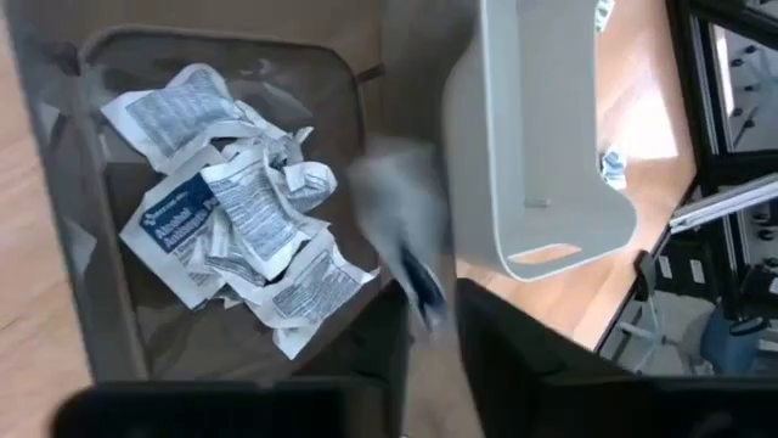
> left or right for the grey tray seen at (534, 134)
right
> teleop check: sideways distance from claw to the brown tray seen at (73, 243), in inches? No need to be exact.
left: 5 inches
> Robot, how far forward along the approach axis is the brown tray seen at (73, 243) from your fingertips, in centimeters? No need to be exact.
roughly 4 centimeters
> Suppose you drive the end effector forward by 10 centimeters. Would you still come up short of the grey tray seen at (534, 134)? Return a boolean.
true
